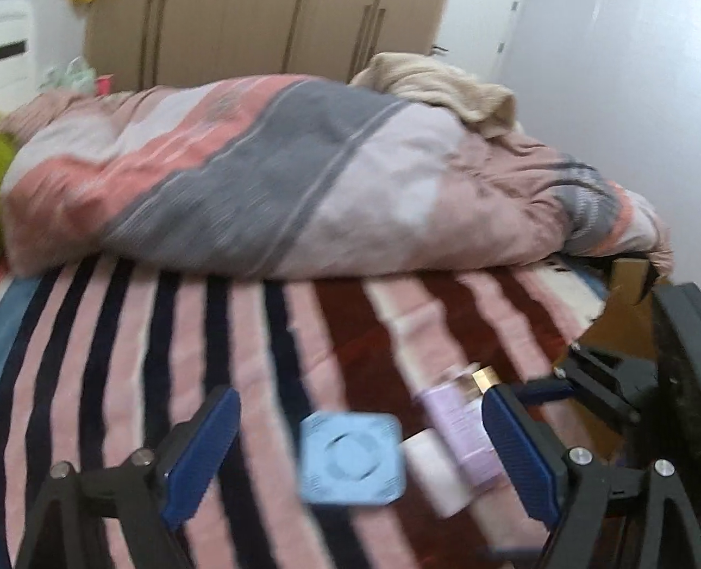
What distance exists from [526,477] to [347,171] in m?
0.42

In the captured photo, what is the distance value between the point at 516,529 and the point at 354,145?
523 millimetres

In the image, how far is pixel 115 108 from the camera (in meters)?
0.58

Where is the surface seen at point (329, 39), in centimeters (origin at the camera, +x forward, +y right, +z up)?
(158.3, -14.0, 145.3)

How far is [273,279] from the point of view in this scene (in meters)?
0.43

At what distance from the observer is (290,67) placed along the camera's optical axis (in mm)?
1648

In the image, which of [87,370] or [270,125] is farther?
[270,125]

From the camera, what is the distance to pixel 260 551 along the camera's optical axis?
190mm

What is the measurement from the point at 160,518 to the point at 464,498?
0.27m

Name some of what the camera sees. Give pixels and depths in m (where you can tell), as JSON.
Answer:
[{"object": "cardboard box", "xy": [630, 302]}, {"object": "white case", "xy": [437, 471], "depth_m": 0.255}, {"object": "striped bedspread", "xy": [157, 352], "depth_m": 0.307}]

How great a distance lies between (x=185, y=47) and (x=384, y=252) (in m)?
1.87

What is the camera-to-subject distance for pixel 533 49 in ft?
6.51

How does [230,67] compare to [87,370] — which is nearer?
[87,370]

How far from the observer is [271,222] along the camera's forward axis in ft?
1.30

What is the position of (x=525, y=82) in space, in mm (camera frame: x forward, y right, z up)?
(2169, 1466, 1743)

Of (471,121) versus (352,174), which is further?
(471,121)

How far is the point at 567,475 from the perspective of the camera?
6.3 centimetres

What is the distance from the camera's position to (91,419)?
228mm
